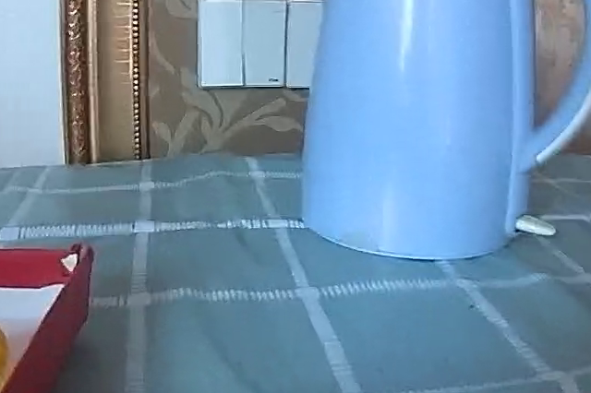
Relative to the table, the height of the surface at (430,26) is 13.6 cm.
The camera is 15.7 cm above the table.
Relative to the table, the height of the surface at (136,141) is 0.0 cm.
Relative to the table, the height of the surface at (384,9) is 14.4 cm.
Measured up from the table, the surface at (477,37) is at 13.2 cm.
